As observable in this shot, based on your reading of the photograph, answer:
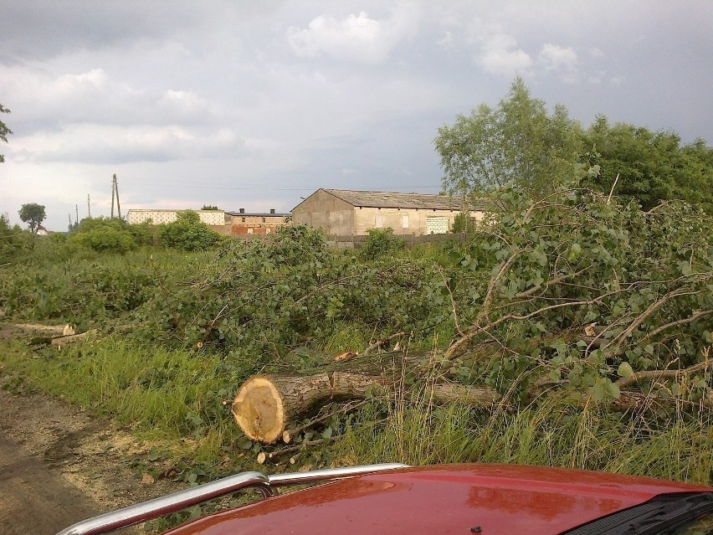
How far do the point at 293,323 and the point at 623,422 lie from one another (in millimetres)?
4060

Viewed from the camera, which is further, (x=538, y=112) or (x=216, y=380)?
(x=538, y=112)

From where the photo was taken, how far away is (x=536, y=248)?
4449mm

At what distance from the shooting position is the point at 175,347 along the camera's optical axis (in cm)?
705

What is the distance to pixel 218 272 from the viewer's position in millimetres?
7734

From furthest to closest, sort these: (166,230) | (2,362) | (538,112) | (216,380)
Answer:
1. (538,112)
2. (166,230)
3. (2,362)
4. (216,380)

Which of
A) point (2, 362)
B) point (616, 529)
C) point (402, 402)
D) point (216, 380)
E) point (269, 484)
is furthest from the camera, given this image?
point (2, 362)

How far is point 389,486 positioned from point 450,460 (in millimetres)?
2079

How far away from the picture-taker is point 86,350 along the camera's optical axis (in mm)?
7000

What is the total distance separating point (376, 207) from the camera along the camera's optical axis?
3959 centimetres

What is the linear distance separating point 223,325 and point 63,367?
6.63 feet

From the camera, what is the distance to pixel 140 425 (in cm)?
516

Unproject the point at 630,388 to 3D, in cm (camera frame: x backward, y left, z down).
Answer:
(-400, -193, 85)

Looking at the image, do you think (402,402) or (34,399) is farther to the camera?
(34,399)

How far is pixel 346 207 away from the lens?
40031 mm

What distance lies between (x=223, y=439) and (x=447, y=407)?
73.7 inches

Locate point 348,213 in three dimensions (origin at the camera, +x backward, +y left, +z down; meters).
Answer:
(-39.94, 0.56, -3.77)

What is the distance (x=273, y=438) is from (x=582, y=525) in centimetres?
329

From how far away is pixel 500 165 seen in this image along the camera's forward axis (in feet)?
112

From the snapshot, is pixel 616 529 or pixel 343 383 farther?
pixel 343 383

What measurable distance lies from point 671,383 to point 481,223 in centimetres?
247

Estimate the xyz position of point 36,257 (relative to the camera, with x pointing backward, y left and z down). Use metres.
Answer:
(-17.17, 9.68, -0.30)

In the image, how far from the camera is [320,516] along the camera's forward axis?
1504 millimetres
